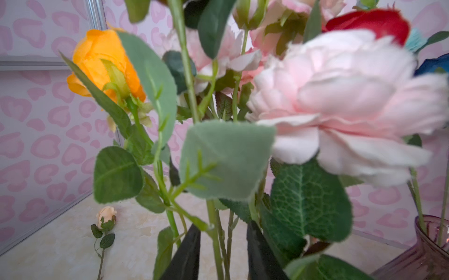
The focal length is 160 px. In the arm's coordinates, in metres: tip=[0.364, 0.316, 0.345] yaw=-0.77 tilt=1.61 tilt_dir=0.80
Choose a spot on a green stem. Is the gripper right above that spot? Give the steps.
Green stem: at (215, 245)
Spot straight below the gripper: (220, 240)
Gap right in the image ≈ -0.003 m
Gap up in the image ≈ 0.006 m (measured in the arm's xy plane; from this camera angle, the point appears below the landing spot)
Image right, in the arm's axes = (cos(yaw), sin(yaw)) = (cos(-0.77), sin(-0.77)) = (0.718, -0.696)
Image up, in the arm's axes = (-sin(yaw), cos(yaw)) = (0.696, 0.718)
Move = gap right · image right + gap up · image up = -0.003 · (0.718, -0.696) + 0.006 · (0.696, 0.718) = (0.002, 0.006) m
New position = tip + move = (0.364, 0.316) + (0.002, 0.006) = (0.366, 0.322) m
Distance to move = √(0.002² + 0.006²) = 0.006 m
Lined up (within 0.02 m)? 0.006 < 0.02, so yes
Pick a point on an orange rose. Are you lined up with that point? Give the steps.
Orange rose: at (100, 46)
Spot straight below the gripper: (220, 240)
Gap right in the image ≈ -0.100 m
Gap up in the image ≈ 0.079 m
Image right, in the arm's axes = (cos(yaw), sin(yaw)) = (cos(-0.77), sin(-0.77)) = (0.718, -0.696)
Image up, in the arm's axes = (-sin(yaw), cos(yaw)) = (0.696, 0.718)
Move = gap right · image right + gap up · image up = -0.100 · (0.718, -0.696) + 0.079 · (0.696, 0.718) = (-0.017, 0.126) m
New position = tip + move = (0.364, 0.316) + (-0.017, 0.126) = (0.347, 0.442) m
Distance to move = √((-0.017)² + 0.126²) = 0.127 m
Lined up (within 0.02 m)? 0.127 ≥ 0.02, so no
